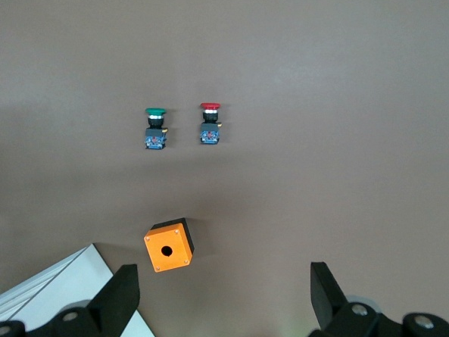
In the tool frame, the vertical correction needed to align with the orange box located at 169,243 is 145 mm down.
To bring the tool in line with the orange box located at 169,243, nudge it left.
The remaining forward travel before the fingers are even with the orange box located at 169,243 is 391 mm.
